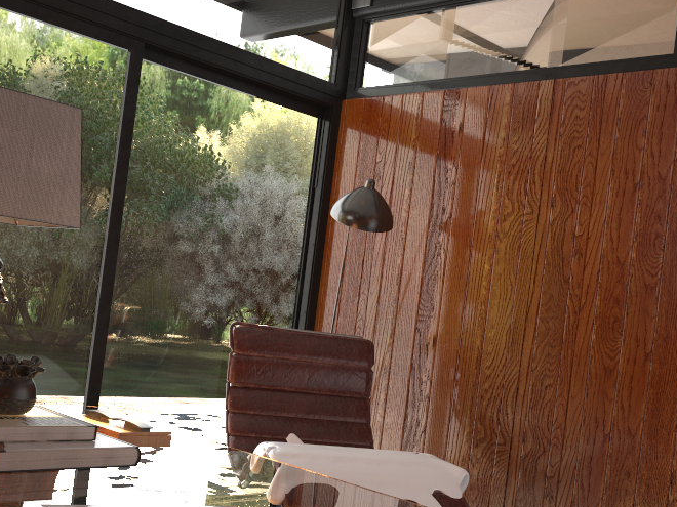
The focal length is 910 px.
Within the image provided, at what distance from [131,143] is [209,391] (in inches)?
44.1

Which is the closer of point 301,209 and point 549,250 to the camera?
point 549,250

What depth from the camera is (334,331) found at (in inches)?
165

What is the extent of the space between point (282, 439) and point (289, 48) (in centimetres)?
180

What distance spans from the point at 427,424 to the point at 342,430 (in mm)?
467

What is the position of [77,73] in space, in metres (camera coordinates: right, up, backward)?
(-0.96, 0.66, -3.42)

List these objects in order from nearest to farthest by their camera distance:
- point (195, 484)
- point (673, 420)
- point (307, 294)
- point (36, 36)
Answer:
point (195, 484), point (673, 420), point (36, 36), point (307, 294)

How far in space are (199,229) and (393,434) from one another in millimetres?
1204

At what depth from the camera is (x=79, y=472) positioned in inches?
64.3

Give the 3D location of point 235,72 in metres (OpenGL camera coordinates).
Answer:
(-0.44, 0.77, -3.92)

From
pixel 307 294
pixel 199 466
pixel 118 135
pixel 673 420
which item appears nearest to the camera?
pixel 199 466

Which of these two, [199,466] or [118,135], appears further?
[118,135]

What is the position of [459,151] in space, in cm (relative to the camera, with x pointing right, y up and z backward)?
(51, 43, -382)

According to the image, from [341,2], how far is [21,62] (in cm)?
164

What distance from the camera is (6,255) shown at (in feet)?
10.7

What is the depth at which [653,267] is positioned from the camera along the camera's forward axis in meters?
3.14

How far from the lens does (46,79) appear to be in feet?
11.0

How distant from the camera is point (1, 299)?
2.11 m

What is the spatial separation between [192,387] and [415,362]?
963 mm

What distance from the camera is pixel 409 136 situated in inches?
159

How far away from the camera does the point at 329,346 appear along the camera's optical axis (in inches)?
141

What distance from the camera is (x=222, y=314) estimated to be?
13.1 ft
